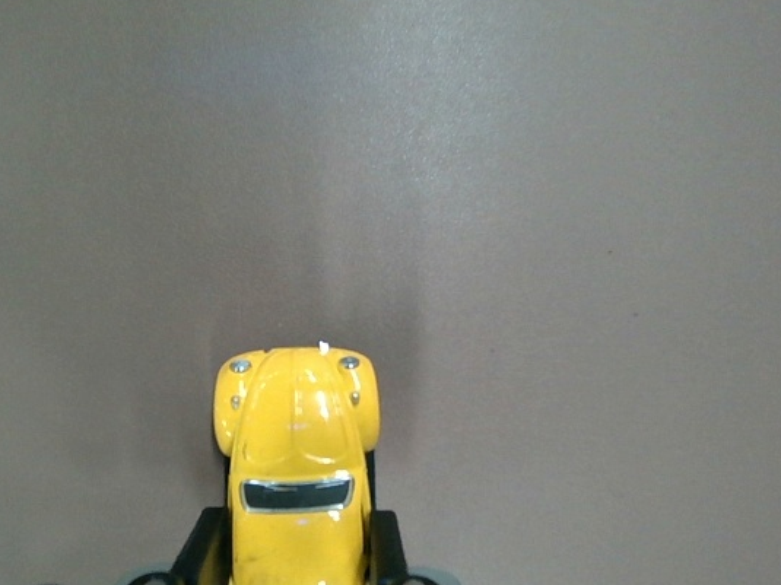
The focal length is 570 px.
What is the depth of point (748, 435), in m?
0.18
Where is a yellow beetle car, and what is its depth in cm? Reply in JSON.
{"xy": [295, 410], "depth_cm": 14.3}
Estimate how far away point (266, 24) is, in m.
0.17
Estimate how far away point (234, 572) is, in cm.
14.3
